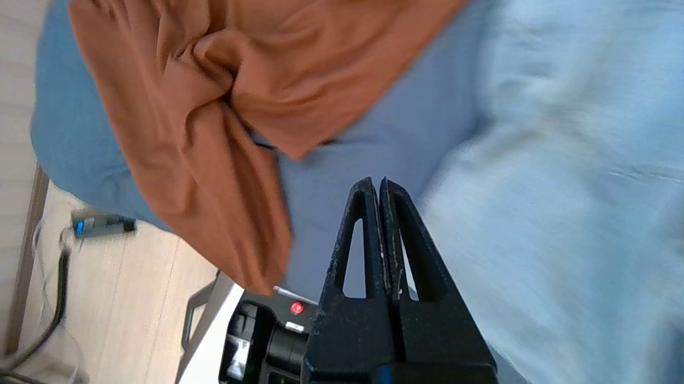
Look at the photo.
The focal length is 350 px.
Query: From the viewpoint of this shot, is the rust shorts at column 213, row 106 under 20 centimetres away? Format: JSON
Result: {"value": false}
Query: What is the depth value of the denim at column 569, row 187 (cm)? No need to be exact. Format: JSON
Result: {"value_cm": 29}
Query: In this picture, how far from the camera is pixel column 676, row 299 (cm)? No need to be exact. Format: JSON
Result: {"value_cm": 27}
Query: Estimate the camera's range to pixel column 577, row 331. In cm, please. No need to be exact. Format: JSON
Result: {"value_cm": 29}
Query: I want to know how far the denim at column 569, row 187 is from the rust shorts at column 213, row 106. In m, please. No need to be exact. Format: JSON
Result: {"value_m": 0.35}
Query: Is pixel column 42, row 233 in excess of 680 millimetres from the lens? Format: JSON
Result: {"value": true}
